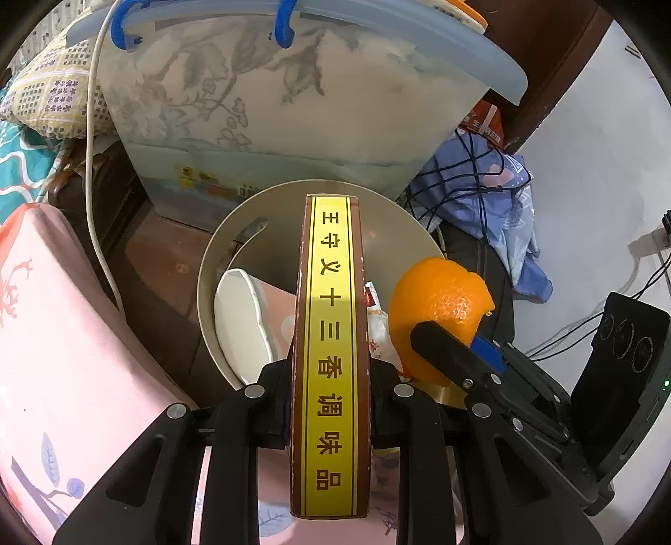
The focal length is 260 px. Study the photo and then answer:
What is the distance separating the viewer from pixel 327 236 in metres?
0.095

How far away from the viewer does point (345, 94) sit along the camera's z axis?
151mm

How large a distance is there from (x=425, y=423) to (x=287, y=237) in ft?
0.758

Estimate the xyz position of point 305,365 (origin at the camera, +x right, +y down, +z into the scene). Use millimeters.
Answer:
(-7, 25, 73)

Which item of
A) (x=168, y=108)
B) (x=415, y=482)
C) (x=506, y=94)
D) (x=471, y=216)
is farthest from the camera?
(x=471, y=216)

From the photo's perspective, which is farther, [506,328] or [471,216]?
[506,328]

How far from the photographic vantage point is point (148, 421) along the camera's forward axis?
4.12 inches

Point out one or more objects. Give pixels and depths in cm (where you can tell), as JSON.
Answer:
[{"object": "blue lid", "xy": [335, 15]}, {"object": "white paper cup", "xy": [243, 315], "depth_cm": 17.6}, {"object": "pink floral bedcover", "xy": [63, 336]}, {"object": "round beige plastic waste bin", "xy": [210, 268], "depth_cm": 17.4}, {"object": "flat brown-and-yellow cardboard seasoning box", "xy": [331, 356], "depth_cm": 7.5}]

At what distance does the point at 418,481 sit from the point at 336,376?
0.126ft

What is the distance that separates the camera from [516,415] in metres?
0.075

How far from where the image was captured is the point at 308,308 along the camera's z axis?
0.081 m

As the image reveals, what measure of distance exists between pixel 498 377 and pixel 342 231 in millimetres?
98

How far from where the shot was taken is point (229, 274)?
0.191 meters

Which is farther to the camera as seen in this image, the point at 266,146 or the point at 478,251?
the point at 478,251

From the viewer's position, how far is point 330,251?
0.092 meters

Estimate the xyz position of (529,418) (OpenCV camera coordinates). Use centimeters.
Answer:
(8.4, 5.7, 7.2)

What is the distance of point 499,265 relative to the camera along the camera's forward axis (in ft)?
1.727

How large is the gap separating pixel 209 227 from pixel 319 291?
14.54 inches
